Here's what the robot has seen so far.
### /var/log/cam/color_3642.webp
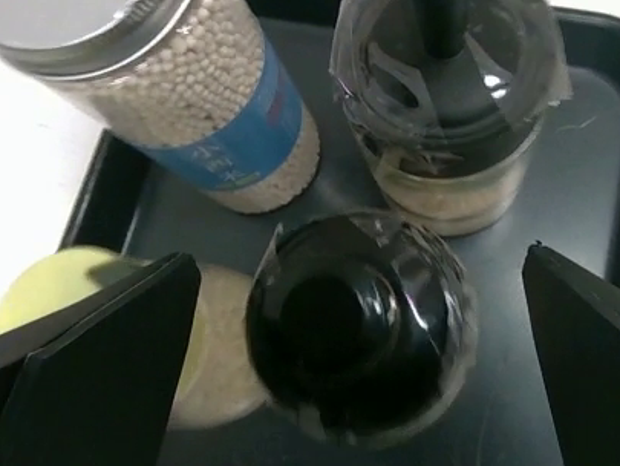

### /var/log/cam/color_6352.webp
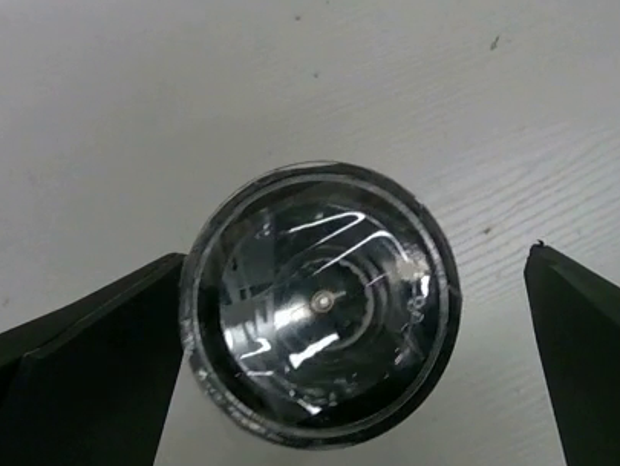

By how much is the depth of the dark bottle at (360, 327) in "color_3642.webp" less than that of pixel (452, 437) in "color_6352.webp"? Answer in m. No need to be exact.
0.11

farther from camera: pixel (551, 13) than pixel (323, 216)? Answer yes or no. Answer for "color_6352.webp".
yes

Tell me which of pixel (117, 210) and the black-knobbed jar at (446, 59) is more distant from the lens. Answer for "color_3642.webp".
pixel (117, 210)

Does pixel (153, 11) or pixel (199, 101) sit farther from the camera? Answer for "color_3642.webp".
pixel (199, 101)

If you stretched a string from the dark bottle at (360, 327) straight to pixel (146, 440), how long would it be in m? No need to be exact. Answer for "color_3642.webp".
0.05

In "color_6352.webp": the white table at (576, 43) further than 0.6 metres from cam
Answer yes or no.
no

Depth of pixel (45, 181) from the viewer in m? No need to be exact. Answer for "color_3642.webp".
0.30

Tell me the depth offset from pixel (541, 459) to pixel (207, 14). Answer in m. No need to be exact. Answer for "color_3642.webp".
-0.08

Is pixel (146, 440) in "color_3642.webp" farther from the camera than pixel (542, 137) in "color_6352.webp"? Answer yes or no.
no

